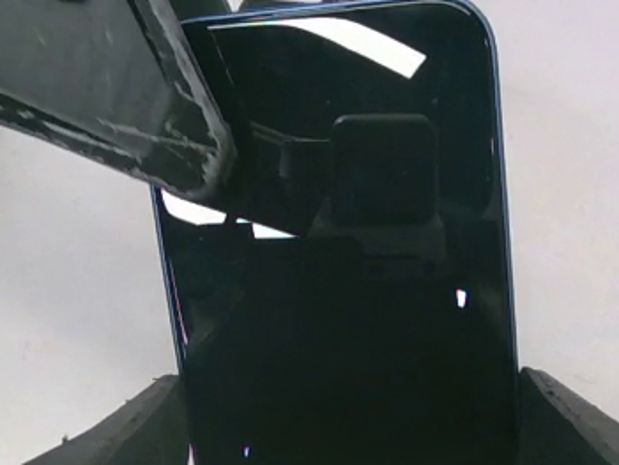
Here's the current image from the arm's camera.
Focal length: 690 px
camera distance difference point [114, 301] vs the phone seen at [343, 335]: 26.6 cm.
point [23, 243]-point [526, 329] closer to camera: Point [526, 329].
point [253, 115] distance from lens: 14.2 cm.
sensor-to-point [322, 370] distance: 14.4 cm.
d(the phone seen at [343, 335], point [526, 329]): 24.4 cm.
